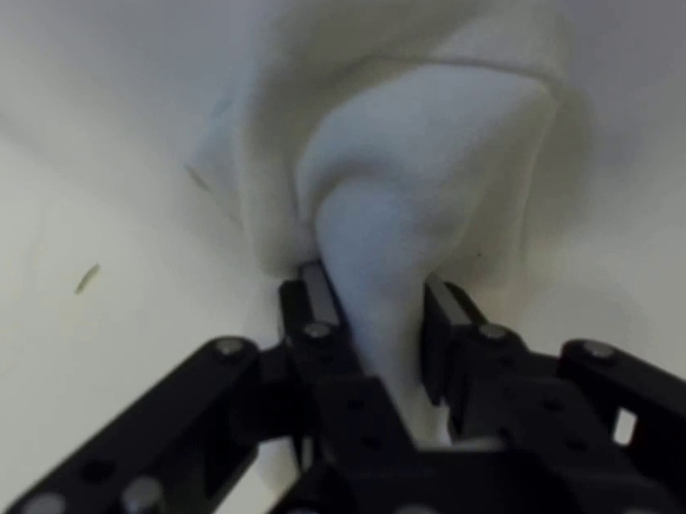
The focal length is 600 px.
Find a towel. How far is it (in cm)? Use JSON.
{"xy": [383, 113], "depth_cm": 14.1}
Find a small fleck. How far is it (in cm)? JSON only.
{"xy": [93, 272], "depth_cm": 19.2}
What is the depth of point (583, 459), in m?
0.086
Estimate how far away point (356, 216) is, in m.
0.147
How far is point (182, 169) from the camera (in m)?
0.177
